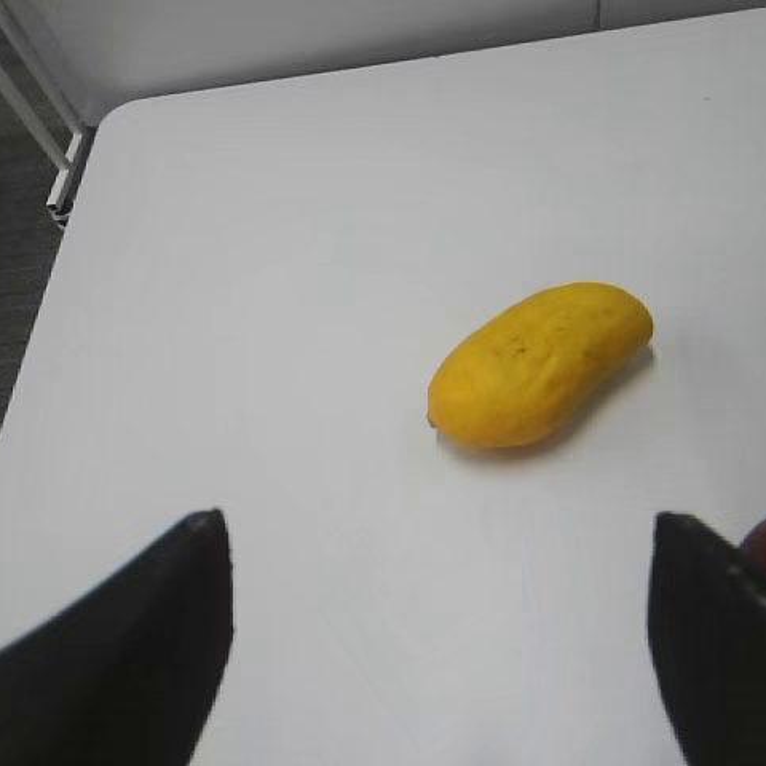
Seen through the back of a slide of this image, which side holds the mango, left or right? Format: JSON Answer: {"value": "left"}
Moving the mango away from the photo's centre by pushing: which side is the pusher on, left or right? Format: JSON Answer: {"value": "left"}
